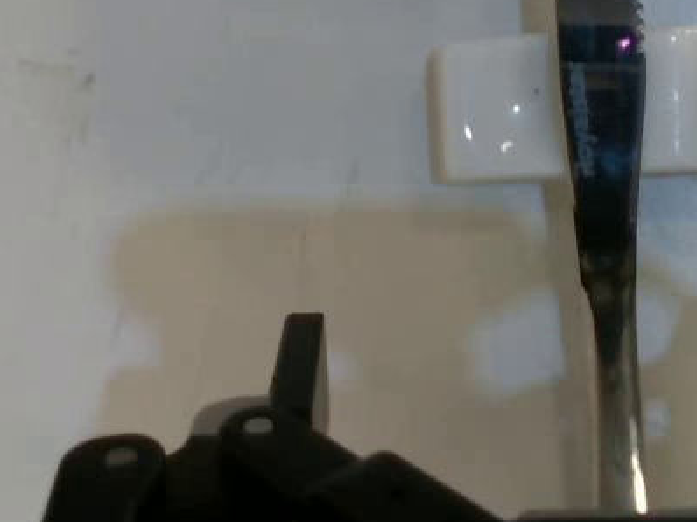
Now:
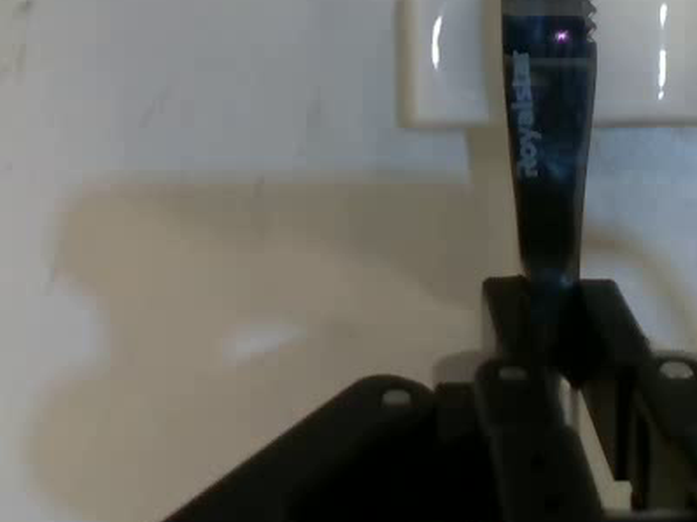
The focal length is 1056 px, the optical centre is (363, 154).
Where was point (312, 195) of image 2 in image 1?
[355, 246]
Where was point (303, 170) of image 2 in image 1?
[346, 223]
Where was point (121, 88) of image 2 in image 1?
[177, 151]
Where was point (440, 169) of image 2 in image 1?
[474, 218]
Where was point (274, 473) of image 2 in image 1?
on the gripper
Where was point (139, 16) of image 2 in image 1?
[191, 85]
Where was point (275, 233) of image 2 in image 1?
[322, 282]
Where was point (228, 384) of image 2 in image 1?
hidden
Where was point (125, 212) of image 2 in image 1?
[182, 266]
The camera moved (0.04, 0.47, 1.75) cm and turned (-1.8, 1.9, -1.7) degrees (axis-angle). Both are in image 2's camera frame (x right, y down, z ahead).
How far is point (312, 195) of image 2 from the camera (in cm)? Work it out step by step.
In image 1: (355, 246)
Lens distortion: small
Without the rotation = (355, 246) rotated by (1.8, -1.9, 1.7) degrees = (318, 212)
Shift in y = 212 − 195 = 17 px
Pixels from centre = 212 − 154 = 58 px
Depth = (focal length × move down − pixels from centre × move ahead) / shift = (1056 × 0.47 − 58 × 1.75) / 17 = (496.32 − 101.5) / 17 = 394.82 / 17 = 23.2 cm
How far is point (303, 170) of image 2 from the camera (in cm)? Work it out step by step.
In image 1: (346, 223)
Lens distortion: small
Without the rotation = (346, 223) rotated by (1.8, -1.9, 1.7) degrees = (309, 189)
Shift in y = 189 − 170 = 19 px
Pixels from centre = 189 − 154 = 35 px
Depth = (focal length × move down − pixels from centre × move ahead) / shift = (1056 × 0.47 − 35 × 1.75) / 19 = (496.32 − 61.25) / 19 = 435.07 / 19 = 22.9 cm
